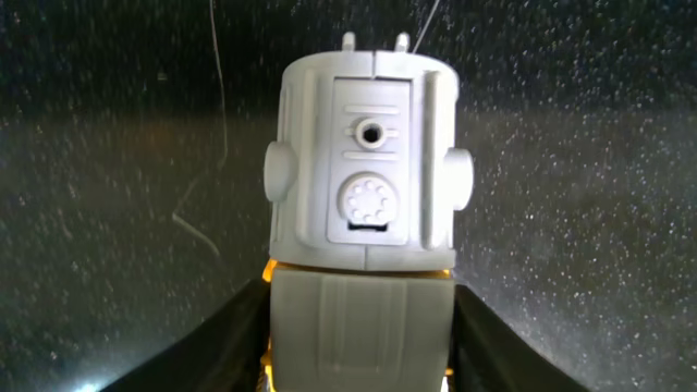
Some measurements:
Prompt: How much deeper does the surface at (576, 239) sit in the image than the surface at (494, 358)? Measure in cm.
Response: 8.9

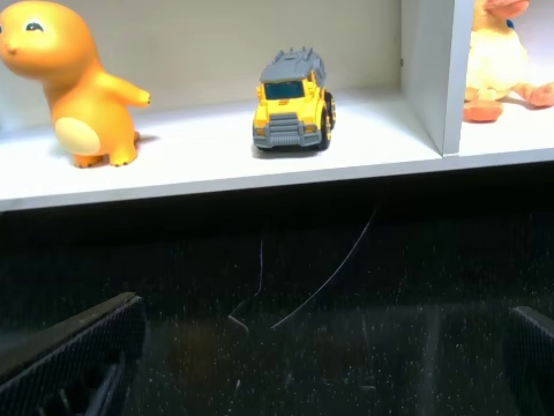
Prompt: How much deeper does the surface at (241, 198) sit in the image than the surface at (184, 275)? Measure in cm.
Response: 10.2

